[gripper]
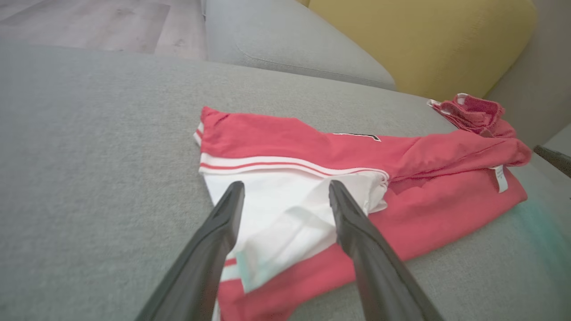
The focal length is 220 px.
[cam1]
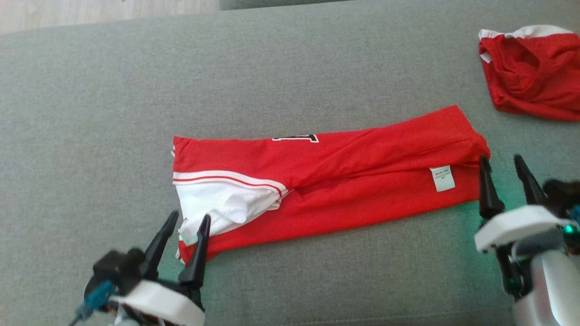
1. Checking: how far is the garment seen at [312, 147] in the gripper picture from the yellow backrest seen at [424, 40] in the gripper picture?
73.3 centimeters
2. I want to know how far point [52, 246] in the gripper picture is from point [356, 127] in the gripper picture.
30.2 centimeters
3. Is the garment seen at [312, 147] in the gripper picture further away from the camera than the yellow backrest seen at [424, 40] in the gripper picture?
Nope
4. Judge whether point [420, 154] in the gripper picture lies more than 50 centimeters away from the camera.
Nope
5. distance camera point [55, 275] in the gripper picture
11.0 centimeters
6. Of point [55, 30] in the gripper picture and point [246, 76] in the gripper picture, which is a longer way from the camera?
Point [55, 30] in the gripper picture
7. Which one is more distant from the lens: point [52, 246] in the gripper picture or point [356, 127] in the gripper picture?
Point [356, 127] in the gripper picture
